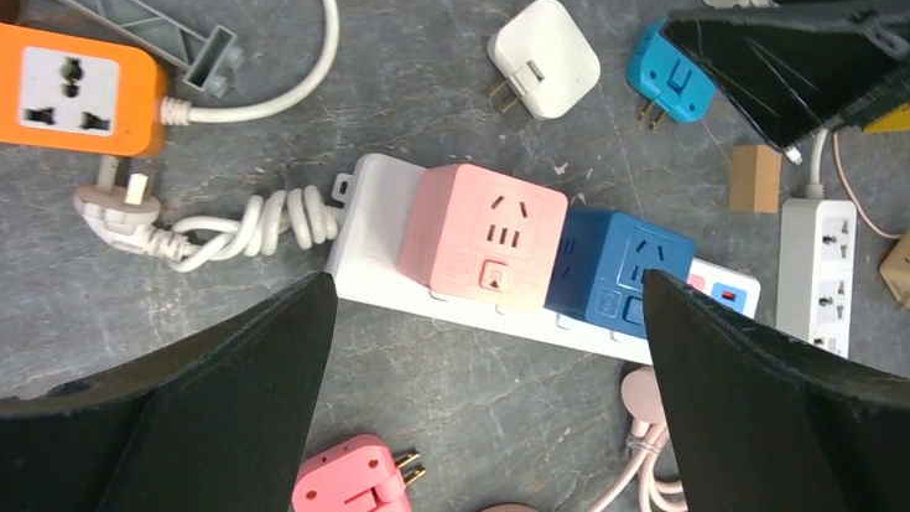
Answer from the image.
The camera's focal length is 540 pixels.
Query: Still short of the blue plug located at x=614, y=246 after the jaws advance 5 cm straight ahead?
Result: Yes
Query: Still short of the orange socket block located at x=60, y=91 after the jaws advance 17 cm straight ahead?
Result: No
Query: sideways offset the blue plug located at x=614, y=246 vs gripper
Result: Right: 6.3 cm
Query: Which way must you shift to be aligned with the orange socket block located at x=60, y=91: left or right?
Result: Left
